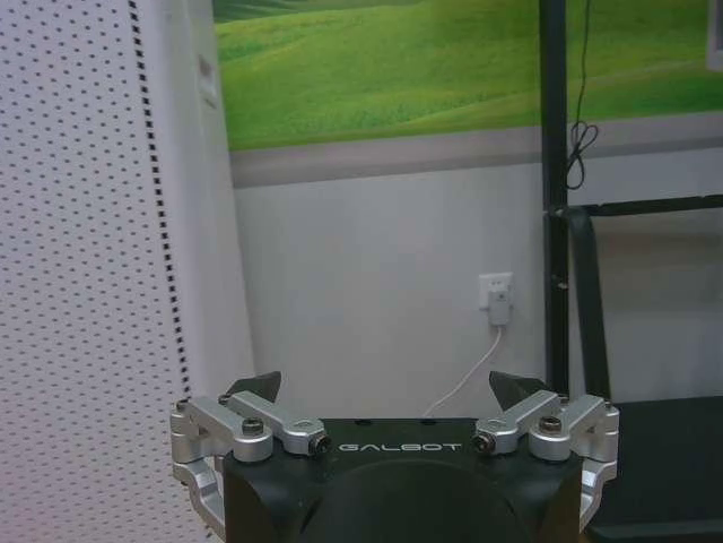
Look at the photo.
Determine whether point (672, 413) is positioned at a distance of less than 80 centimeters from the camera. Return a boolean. False
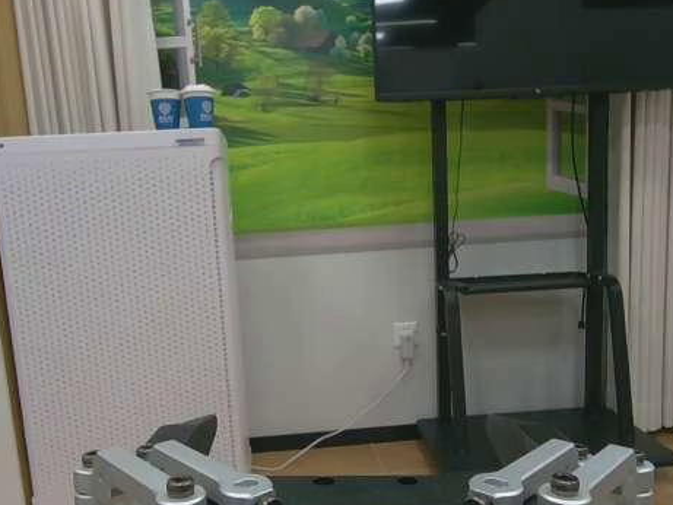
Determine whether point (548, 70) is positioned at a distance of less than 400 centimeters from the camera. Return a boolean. True
